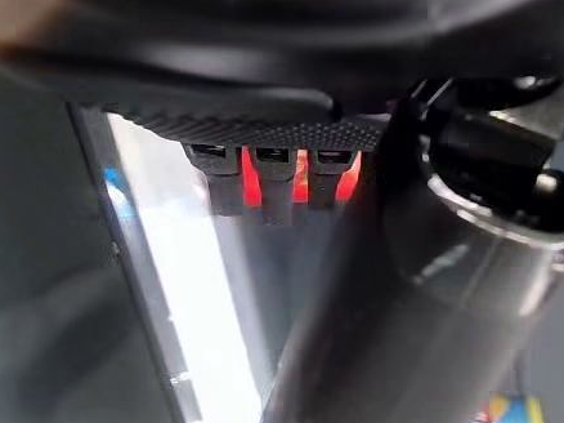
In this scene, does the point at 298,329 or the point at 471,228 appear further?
the point at 298,329

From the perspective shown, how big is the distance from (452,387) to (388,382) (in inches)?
0.44

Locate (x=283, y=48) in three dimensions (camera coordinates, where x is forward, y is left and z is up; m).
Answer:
(0.051, 0.000, 0.021)

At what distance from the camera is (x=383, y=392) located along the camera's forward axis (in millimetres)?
71

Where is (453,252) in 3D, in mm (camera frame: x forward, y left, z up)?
(55, -26, -6)

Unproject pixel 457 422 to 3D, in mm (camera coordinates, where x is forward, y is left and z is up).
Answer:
(71, -34, -40)

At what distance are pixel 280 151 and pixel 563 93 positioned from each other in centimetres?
6.9

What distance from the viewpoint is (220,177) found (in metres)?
0.134

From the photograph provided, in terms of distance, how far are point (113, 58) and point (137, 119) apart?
0.022m

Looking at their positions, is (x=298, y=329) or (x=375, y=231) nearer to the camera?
(x=375, y=231)

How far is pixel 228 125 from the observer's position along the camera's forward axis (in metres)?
0.078

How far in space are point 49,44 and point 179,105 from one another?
1.8 cm

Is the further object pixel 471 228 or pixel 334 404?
pixel 334 404

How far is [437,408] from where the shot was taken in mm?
69

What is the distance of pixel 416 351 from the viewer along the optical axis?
2.53 inches

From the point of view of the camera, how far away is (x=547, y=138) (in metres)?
0.057

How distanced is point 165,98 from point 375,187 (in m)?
0.037

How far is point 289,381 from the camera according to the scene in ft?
0.291

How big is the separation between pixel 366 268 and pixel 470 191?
0.021m

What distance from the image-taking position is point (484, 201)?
59 mm

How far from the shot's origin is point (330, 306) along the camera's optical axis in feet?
0.246
